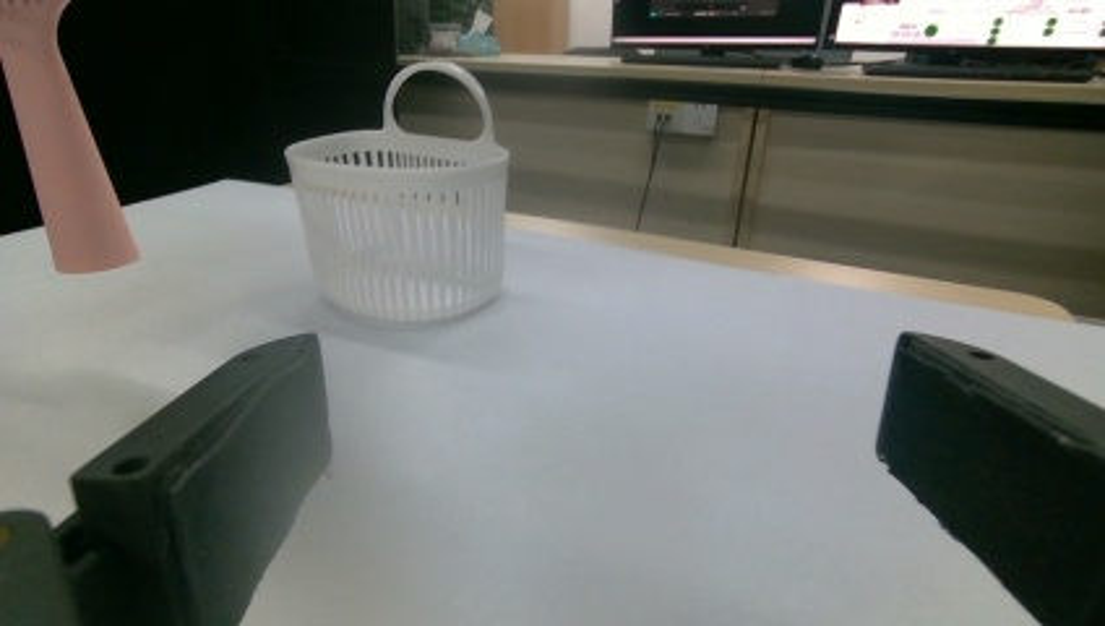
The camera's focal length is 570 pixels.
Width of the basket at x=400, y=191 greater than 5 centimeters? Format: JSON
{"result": true}
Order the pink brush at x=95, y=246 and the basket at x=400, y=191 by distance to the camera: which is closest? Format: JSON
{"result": "pink brush"}
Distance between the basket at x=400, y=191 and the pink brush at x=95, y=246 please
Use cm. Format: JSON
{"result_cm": 13.4}
